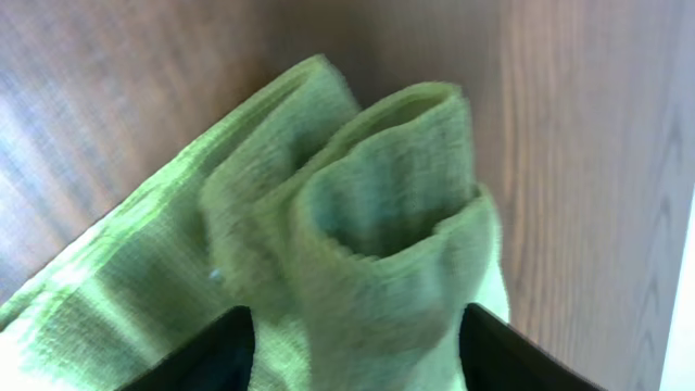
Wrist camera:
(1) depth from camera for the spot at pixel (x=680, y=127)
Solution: Its depth is about 0.338 m.
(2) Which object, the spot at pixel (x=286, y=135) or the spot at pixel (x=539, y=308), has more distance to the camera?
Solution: The spot at pixel (x=539, y=308) is more distant.
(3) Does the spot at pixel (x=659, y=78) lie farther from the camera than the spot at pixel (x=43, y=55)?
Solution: yes
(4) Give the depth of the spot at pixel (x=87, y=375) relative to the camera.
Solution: Roughly 0.083 m.
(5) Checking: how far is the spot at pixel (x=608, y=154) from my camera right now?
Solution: Maybe 0.264 m.
